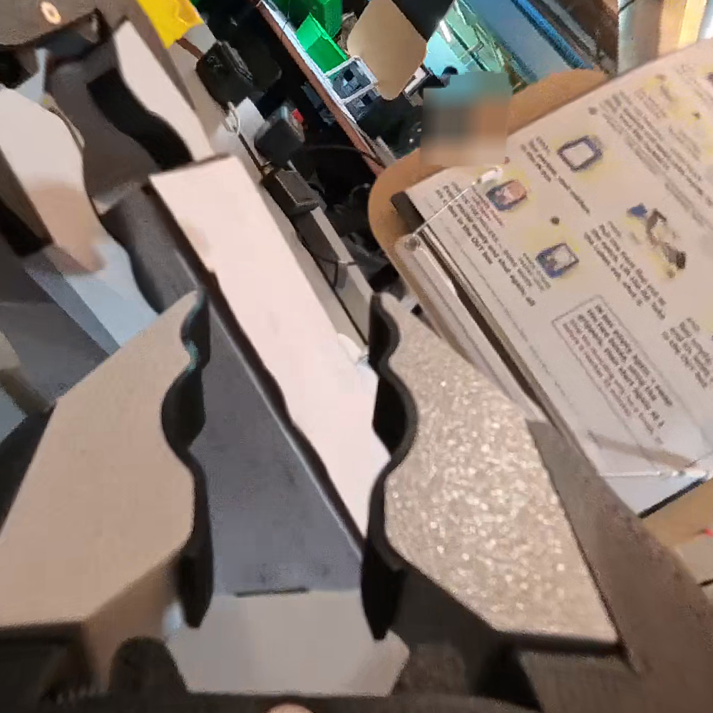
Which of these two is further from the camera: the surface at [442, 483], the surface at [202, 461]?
The surface at [202, 461]
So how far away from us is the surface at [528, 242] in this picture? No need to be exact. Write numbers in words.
Forty-five centimetres
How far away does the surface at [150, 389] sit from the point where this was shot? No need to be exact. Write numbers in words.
Nine centimetres
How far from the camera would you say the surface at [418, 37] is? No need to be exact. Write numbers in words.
Two hundred two centimetres
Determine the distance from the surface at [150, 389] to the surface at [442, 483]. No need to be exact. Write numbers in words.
Five centimetres
